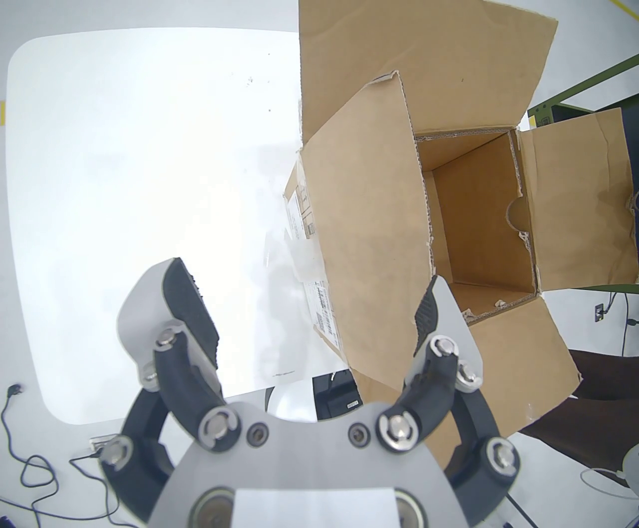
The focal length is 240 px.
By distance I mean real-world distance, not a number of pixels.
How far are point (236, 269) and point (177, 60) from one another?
0.34 m

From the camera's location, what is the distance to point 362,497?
47mm

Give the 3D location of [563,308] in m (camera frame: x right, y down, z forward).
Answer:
(1.657, 0.262, 1.447)

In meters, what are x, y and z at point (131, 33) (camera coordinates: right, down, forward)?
(-0.282, -0.368, 0.334)

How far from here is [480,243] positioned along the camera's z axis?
40.3 cm

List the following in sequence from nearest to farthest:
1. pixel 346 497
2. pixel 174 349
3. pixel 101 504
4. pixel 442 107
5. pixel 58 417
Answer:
pixel 346 497 → pixel 174 349 → pixel 442 107 → pixel 58 417 → pixel 101 504

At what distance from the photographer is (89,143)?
0.33 meters

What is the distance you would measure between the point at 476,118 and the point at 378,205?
0.797 feet

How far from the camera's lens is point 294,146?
15.75 inches

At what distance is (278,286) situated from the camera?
15.72 inches

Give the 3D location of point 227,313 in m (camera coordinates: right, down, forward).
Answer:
(-0.134, 0.073, 0.380)

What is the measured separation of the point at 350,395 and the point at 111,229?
832mm

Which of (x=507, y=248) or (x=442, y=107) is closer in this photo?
(x=442, y=107)

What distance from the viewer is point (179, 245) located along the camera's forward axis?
1.186 ft

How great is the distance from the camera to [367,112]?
0.492ft

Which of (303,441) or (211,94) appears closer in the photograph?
(303,441)

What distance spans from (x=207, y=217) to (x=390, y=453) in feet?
1.26

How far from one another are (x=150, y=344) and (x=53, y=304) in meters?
0.40

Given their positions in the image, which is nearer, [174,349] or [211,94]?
[174,349]

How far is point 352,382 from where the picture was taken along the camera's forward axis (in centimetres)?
84.9

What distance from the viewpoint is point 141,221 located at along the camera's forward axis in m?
0.35

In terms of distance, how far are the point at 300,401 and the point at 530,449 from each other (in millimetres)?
1806

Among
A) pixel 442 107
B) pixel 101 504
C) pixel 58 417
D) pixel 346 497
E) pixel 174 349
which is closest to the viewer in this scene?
pixel 346 497
